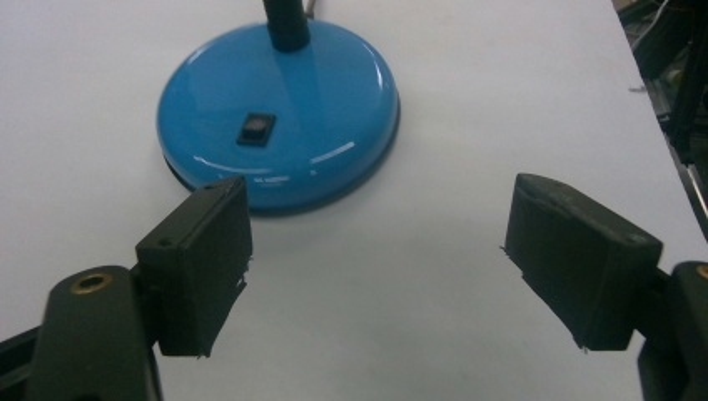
The small black switch at (256, 127) lies at roughly 0.182 m from the camera.
The real width of the small black switch at (256, 127) is roughly 0.015 m.
